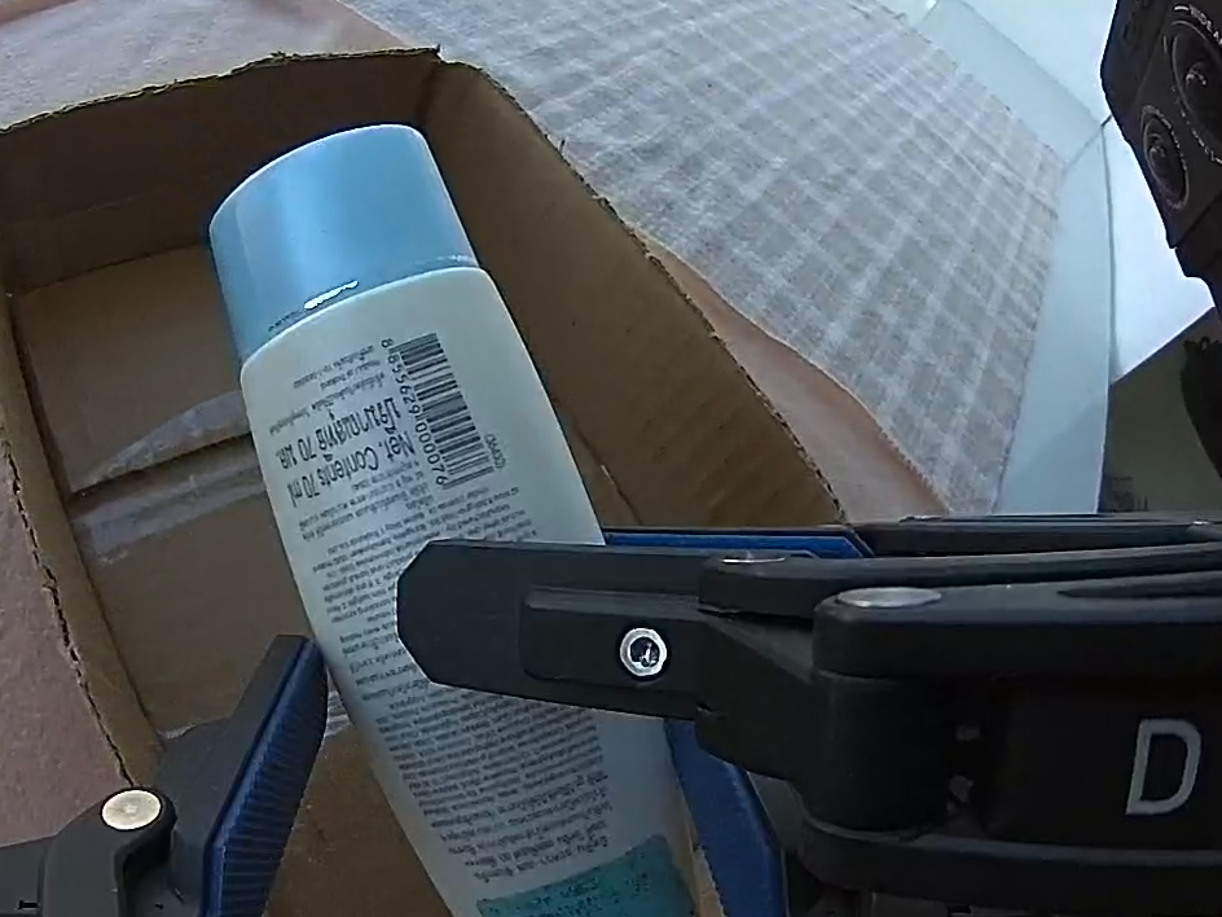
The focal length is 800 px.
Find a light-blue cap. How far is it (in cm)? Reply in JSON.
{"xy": [350, 213], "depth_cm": 11.7}
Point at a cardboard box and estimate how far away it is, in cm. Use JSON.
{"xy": [141, 499], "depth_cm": 20.2}
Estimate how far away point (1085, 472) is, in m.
0.366
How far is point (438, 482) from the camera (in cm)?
10.9
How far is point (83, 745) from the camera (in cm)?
16.9
